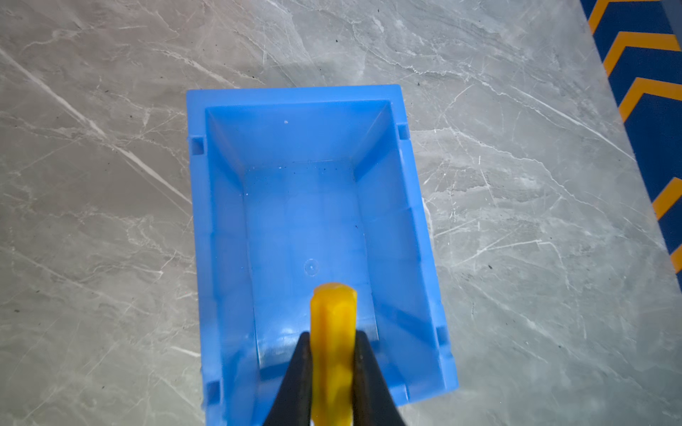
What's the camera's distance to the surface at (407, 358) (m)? around 0.206 m
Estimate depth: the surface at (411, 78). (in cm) around 32.7 cm
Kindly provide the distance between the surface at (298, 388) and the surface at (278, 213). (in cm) around 21.2 cm
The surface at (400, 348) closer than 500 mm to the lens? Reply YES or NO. YES
